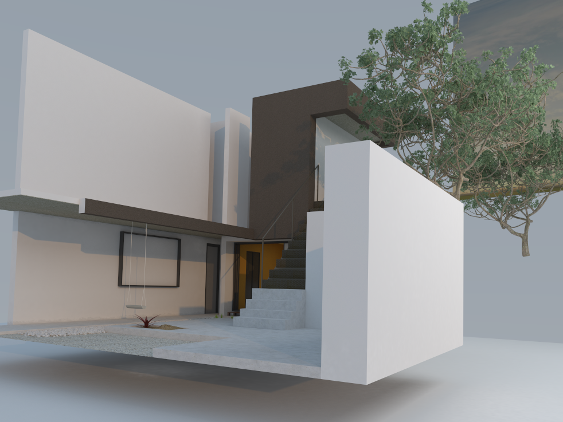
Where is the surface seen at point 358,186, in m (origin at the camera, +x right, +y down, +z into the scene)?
(0.76, -0.24, 4.99)

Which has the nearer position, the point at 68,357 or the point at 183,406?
the point at 183,406

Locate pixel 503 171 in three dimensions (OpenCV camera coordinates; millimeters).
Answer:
(7093, -1258, 16308)

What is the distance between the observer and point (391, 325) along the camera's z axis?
209 inches

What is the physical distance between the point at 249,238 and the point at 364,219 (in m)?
8.21

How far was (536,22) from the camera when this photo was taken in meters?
21.4

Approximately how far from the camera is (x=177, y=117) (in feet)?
45.4

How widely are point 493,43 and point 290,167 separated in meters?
14.6

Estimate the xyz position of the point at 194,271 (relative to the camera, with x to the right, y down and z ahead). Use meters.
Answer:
(-2.41, 1.67, 13.98)

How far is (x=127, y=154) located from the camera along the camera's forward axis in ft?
40.2

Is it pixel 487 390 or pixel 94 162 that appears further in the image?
pixel 94 162

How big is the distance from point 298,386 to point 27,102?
757 cm

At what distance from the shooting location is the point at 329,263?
5039mm

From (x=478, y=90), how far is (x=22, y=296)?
30.7ft

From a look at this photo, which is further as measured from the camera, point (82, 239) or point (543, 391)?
point (82, 239)

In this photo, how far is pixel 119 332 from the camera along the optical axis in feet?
28.8

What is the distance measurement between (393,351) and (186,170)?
9797 millimetres

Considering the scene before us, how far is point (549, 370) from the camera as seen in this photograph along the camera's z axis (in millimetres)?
9671

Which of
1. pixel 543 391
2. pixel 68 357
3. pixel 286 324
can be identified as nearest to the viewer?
pixel 543 391

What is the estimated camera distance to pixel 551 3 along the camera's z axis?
69.3 ft

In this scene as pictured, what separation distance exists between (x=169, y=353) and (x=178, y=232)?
24.4 ft

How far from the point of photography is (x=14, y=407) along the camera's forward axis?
602 cm

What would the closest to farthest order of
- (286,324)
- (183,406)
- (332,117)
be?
(183,406) < (286,324) < (332,117)
